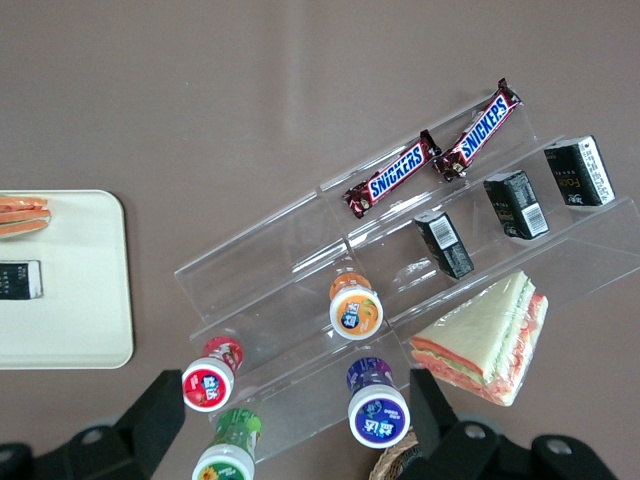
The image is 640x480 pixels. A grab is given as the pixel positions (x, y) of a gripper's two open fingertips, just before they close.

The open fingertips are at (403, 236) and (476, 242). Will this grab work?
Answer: Yes

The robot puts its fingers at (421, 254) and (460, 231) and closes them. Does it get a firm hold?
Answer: Yes

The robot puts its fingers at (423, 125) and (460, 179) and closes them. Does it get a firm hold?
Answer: Yes

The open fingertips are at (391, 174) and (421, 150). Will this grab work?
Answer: No

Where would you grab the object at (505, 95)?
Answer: [[414, 130], [448, 186]]

